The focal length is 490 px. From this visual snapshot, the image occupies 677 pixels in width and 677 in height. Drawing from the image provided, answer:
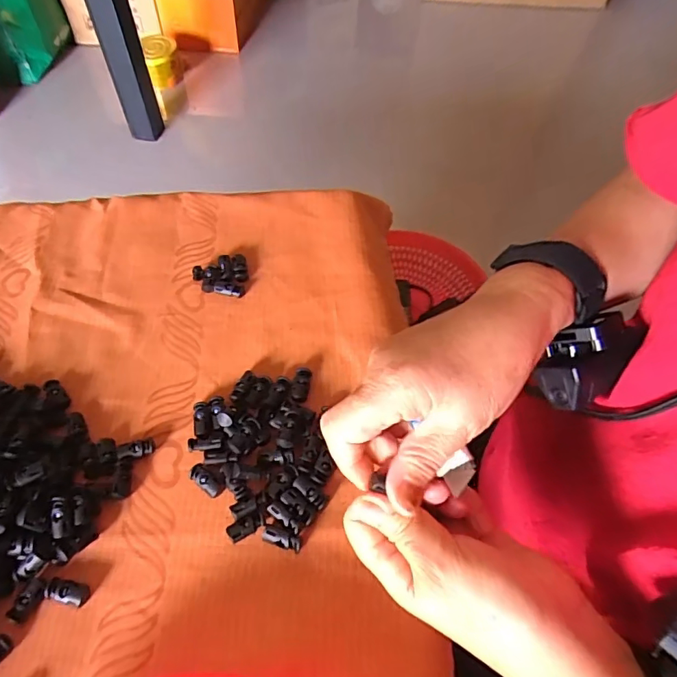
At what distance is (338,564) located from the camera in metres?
0.325

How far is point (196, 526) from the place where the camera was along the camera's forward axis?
0.336 meters

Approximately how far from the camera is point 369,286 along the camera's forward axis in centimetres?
46.0

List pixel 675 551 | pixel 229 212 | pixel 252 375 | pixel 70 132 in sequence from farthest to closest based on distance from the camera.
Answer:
pixel 70 132 → pixel 229 212 → pixel 252 375 → pixel 675 551

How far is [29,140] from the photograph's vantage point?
1419 mm

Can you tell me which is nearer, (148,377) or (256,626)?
(256,626)

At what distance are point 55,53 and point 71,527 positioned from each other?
5.702 ft

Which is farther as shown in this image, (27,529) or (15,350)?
(15,350)

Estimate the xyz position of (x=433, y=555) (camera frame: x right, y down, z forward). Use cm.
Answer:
(4.6, 10.9, 24.9)

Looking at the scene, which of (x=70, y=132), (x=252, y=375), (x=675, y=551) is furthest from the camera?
(x=70, y=132)

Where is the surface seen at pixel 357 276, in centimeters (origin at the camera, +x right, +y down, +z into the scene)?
(1.5, -5.7, 46.7)

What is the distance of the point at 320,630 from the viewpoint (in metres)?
0.295

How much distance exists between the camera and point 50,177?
1.511 metres

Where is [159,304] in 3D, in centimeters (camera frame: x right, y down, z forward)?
(-16.9, -3.1, 44.3)

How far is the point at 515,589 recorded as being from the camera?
0.778ft

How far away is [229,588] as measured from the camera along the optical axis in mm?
314

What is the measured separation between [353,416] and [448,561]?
83mm

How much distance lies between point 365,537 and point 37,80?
1809mm

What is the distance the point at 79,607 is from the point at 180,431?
134mm

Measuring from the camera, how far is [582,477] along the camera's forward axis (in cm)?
34.6

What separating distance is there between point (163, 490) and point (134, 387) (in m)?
0.094

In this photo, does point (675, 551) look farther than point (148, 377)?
No

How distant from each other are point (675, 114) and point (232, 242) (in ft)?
1.153
